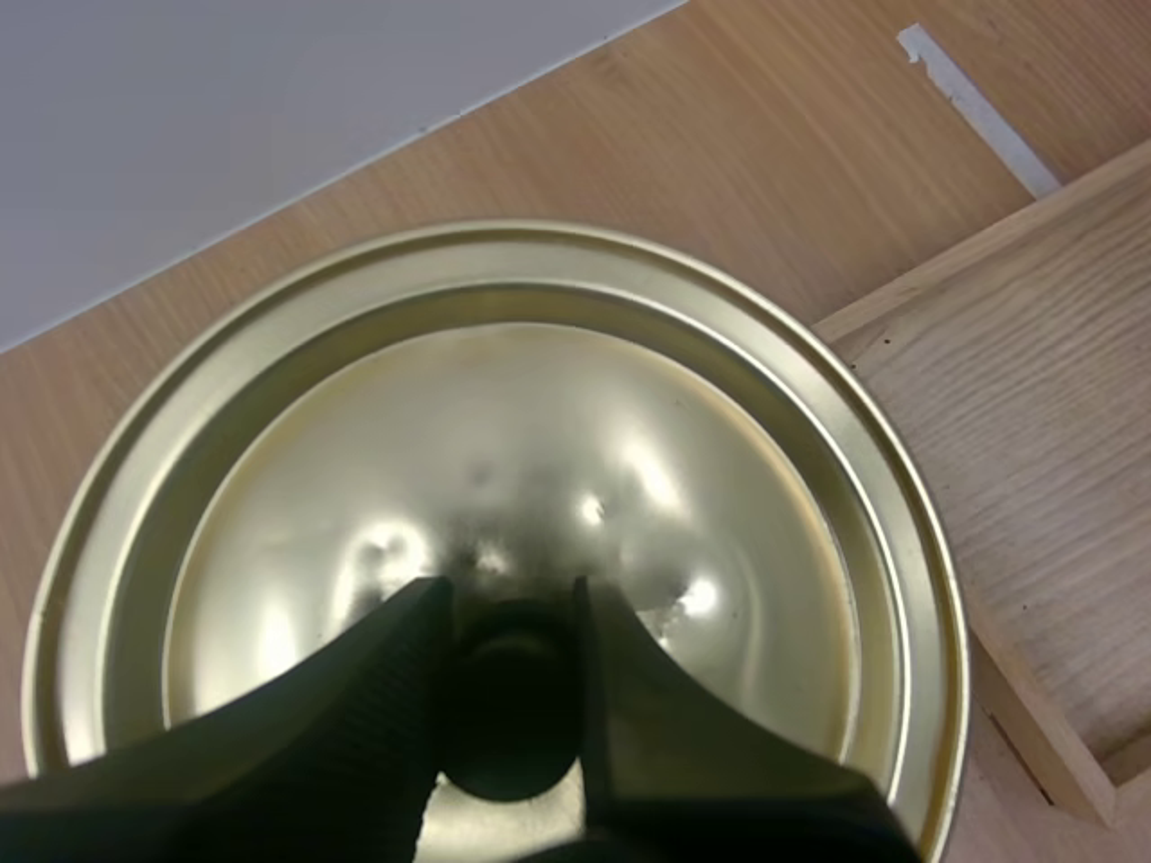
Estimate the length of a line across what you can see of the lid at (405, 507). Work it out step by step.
Physical span ~ 16.7 cm
Edge pixels: (88, 477), (949, 561)
Apparent span = sqrt((949 - 88)**2 + (561 - 477)**2) = 865 px
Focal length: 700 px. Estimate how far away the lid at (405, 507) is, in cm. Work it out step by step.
Depth = focal length * physical span / apparent span = 700 * 16.7 / 865 = 13.5 cm
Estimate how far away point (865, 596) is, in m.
0.141
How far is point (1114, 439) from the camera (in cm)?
22.8
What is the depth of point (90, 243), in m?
0.238
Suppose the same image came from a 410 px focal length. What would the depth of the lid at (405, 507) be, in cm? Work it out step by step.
Depth = focal length * physical span / apparent span = 410 * 16.7 / 865 = 7.9 cm
